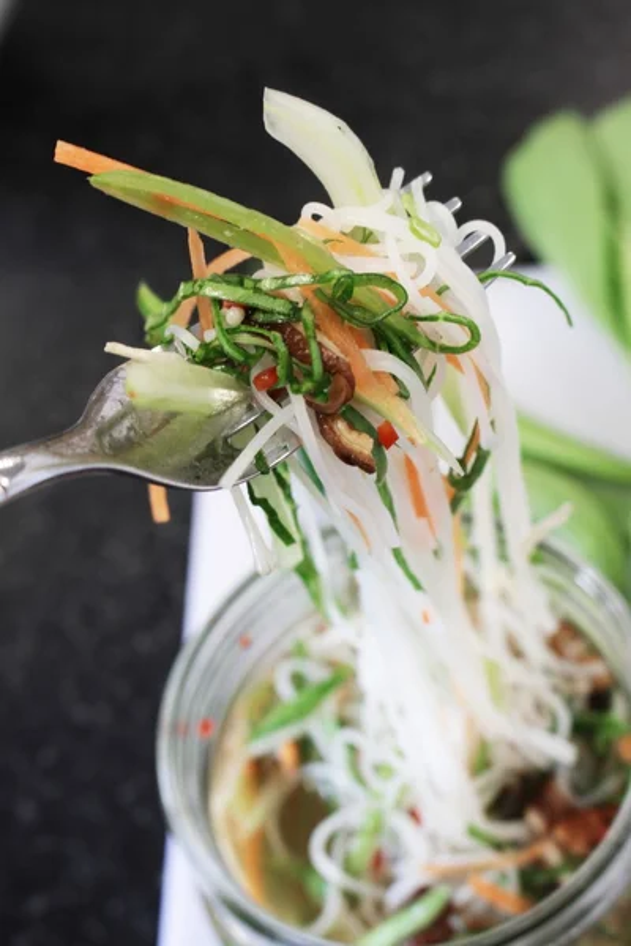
Along the viewing direction, how far away is the shredded green herb at 300,705? Use millimeters. No need to be exact. Number only. Answer: 351
Depth of the sliced mushroom at 347,442 from the viewer? Use millimeters. No need to be exact. Number only. Answer: 268
Estimate how far from the lens the brown mushroom piece at 330,366 is. Use millimeters. No need to be exact. Number only. Answer: 261
The shredded carrot at 489,863 closer than 100 mm to the lens? Return a boolean. Answer: False
Is point 448,672 more in the foreground than the green leafy vegetable at 565,208? Return a boolean. Answer: True
